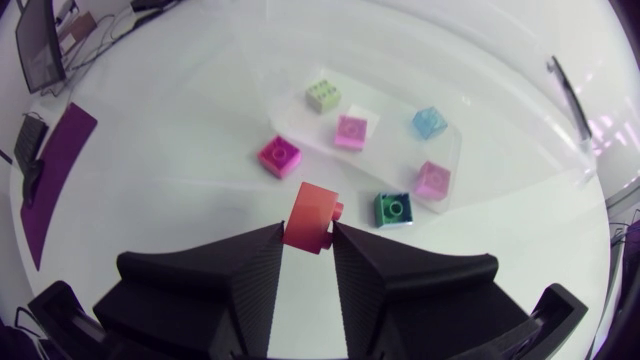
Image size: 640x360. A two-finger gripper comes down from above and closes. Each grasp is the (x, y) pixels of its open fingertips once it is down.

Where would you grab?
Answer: [[409, 108], [443, 147]]

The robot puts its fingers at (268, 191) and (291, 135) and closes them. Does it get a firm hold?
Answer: Yes

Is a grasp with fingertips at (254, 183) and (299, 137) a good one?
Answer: Yes

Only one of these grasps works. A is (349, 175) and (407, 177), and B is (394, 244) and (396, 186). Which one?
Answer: B

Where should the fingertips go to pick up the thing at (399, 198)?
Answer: [[364, 214], [413, 212]]

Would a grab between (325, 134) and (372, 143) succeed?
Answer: Yes

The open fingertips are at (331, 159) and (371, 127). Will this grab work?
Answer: Yes

